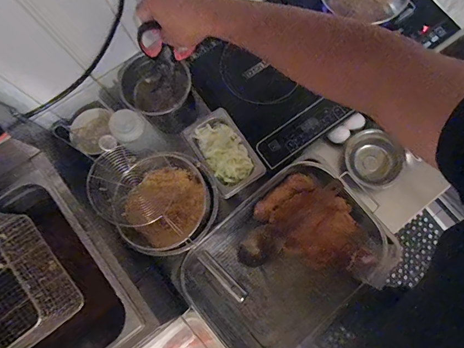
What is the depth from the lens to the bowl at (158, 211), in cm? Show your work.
Opposite edges: (111, 204), (218, 204)
Actual size parallel to the image plane ≈ 20.4 cm
Apparent size = 218 - 111 = 107 px
Focal length ≈ 340 px
Depth = focal length * actual size / apparent size = 340 * 20.4 / 107 = 64.8 cm
